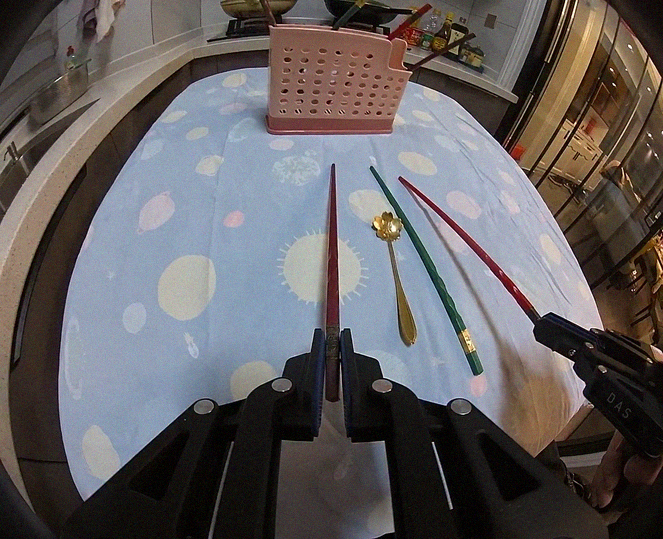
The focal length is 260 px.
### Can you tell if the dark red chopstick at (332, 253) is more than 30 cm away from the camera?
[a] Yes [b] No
b

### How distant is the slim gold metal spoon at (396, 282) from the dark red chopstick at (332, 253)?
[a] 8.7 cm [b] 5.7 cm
b

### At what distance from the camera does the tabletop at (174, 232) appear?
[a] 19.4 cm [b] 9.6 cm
a

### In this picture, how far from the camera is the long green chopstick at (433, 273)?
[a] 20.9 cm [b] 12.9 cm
a

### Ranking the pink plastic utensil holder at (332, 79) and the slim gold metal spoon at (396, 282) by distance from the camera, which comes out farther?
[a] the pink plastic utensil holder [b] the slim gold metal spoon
a

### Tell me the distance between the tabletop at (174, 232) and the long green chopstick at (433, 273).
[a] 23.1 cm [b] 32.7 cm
a

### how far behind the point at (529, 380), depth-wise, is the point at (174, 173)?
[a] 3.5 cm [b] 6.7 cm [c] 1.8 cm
b

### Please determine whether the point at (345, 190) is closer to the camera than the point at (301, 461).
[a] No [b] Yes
a

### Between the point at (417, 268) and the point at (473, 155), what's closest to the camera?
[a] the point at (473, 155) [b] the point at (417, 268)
b

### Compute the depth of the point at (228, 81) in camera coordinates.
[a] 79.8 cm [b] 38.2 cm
b

